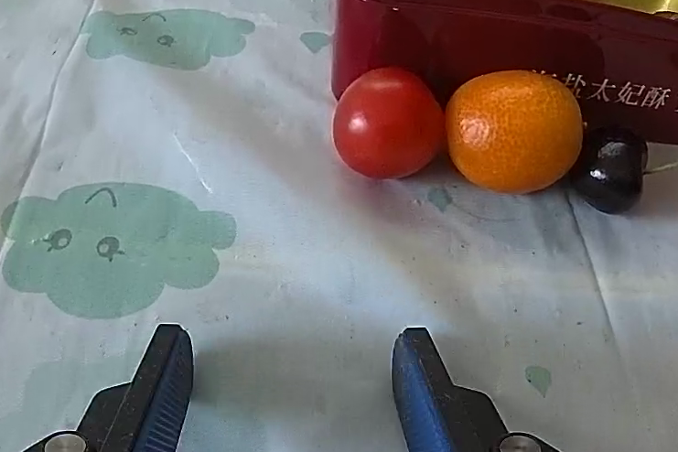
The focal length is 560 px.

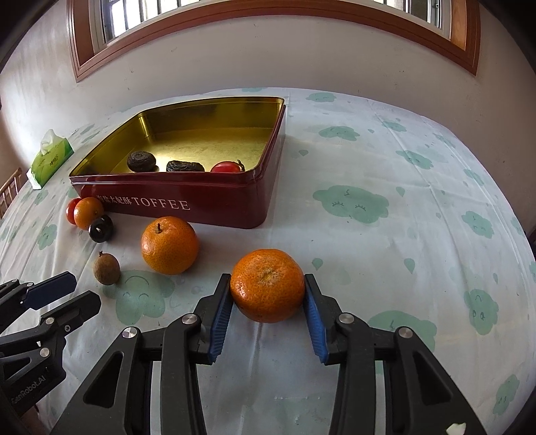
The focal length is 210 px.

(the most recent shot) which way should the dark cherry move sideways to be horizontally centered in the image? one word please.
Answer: Right.
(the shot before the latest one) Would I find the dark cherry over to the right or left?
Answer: Right.
